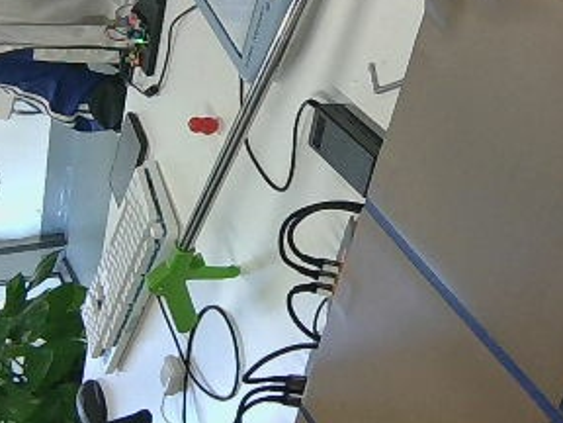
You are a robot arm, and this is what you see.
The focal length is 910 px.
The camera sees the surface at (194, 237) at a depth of 105.3 centimeters.
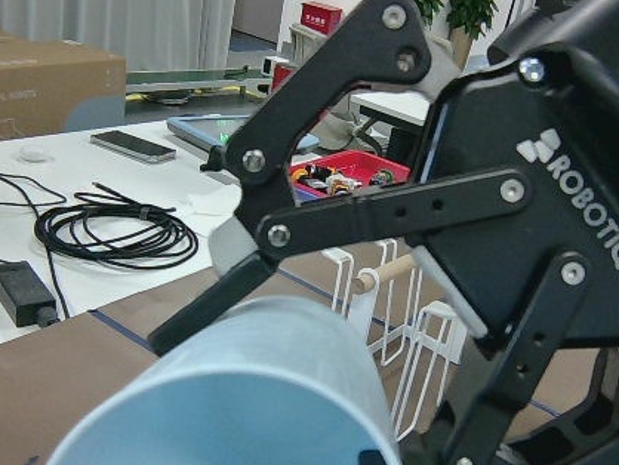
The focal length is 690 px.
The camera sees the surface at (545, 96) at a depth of 16.3 centimeters.
